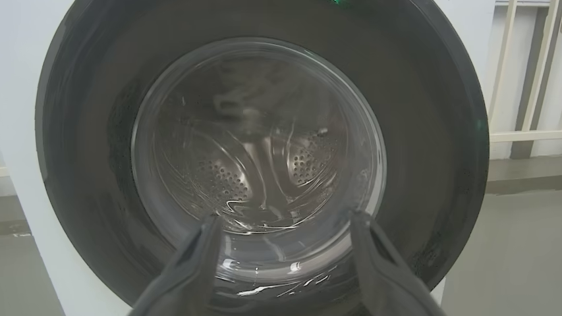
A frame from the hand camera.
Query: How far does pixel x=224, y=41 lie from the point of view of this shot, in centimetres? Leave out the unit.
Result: 37.3
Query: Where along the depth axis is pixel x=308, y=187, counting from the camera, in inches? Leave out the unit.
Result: 18.5
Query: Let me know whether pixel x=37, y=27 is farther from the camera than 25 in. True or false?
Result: false
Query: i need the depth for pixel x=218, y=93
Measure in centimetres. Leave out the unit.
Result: 41.3
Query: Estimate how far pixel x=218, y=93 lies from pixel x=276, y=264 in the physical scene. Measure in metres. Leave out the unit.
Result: 0.257
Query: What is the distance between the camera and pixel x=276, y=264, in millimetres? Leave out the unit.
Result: 469
